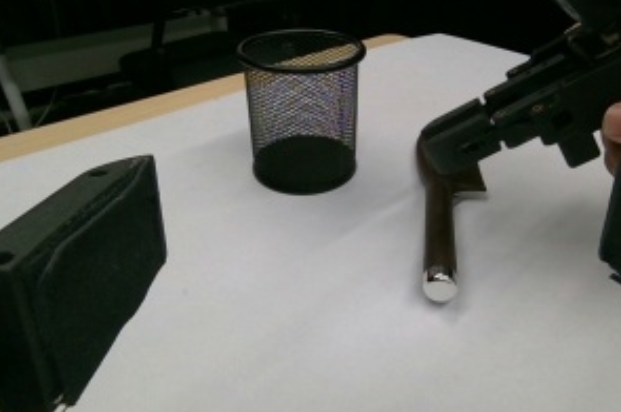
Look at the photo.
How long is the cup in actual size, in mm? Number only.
126
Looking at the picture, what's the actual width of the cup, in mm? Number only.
76
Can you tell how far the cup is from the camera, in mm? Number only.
320
